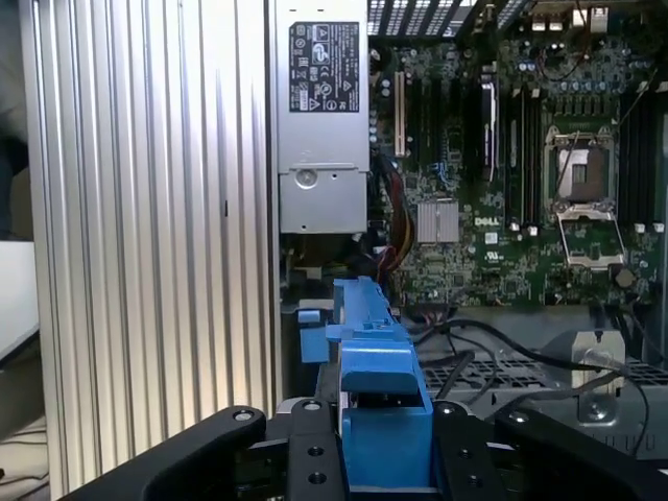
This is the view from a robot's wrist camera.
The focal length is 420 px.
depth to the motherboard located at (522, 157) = 44.3 centimeters
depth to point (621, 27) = 43.6 centimeters
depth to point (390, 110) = 43.8 centimeters
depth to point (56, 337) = 48.6 centimeters
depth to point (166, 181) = 47.3 centimeters
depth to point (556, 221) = 44.8 centimeters
